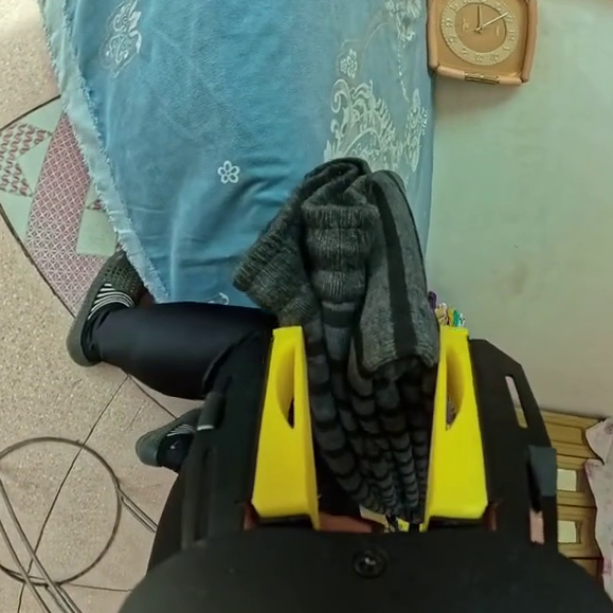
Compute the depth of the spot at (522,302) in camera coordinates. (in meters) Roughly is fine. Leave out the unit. 1.9
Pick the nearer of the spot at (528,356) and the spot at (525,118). spot at (525,118)
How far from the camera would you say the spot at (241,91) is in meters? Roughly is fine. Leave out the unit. 0.3
